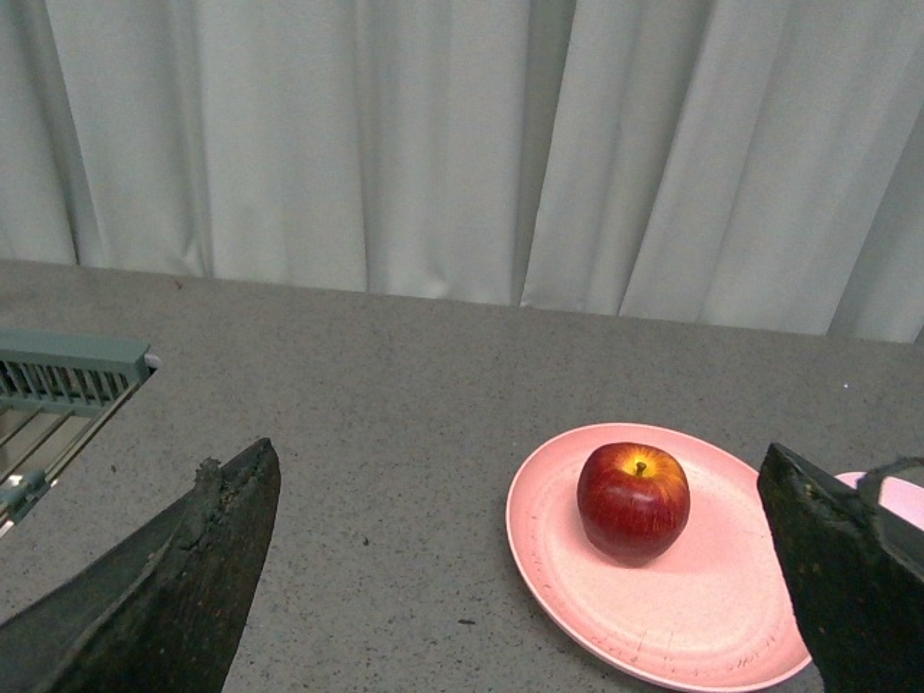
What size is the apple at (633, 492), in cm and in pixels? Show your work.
True size ≈ 8.4 cm
Edge pixels: (633, 442), (633, 563)
Apparent size = 563 - 442 = 121 px
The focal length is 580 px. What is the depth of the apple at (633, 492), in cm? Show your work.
Distance from the camera = focal length × true size / apparent size = 580 × 8.4 / 121 = 40.3 cm
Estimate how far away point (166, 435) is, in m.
0.51
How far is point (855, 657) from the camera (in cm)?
7.8
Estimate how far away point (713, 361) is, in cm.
66.9
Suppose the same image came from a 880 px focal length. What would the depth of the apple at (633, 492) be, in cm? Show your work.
Distance from the camera = focal length × true size / apparent size = 880 × 8.4 / 121 = 61.1 cm
